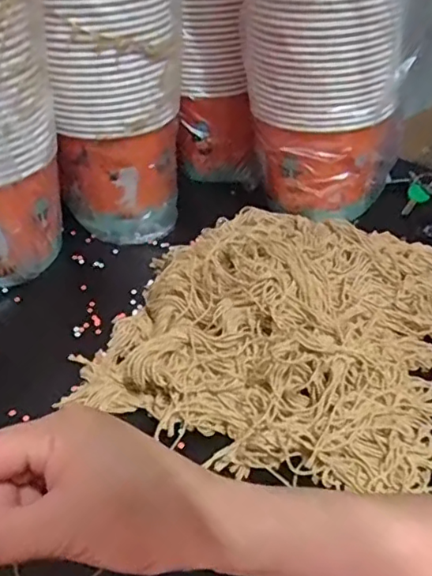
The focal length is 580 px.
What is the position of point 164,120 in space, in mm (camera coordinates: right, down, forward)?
(-58, -190, 645)

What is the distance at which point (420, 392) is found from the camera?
1.608ft

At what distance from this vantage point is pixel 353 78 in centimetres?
61.4

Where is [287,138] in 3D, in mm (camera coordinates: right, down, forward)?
(81, -169, 643)

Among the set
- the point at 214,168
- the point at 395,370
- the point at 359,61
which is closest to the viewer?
the point at 395,370

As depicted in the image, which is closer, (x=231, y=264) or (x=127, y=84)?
(x=231, y=264)

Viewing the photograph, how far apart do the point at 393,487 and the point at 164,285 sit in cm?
26.1

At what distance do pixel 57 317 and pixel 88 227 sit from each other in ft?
0.372

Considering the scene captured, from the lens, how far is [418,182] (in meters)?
0.757

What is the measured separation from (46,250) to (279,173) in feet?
0.914

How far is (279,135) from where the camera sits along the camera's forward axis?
644 millimetres

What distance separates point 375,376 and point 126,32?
0.409 metres

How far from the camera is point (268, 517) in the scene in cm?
25.5

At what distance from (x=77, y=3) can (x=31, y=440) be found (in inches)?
17.84

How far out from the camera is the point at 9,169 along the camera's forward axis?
525mm

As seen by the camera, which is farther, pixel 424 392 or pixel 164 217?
pixel 164 217

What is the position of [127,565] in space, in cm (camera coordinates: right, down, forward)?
(-3.5, 11.0, 24.0)

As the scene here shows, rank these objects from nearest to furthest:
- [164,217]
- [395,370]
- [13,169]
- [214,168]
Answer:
[395,370], [13,169], [164,217], [214,168]

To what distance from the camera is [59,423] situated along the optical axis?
0.254m

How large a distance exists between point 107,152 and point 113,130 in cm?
2.8

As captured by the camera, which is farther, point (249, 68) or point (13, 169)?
point (249, 68)

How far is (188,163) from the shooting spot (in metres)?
0.799

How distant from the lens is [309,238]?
0.580 meters
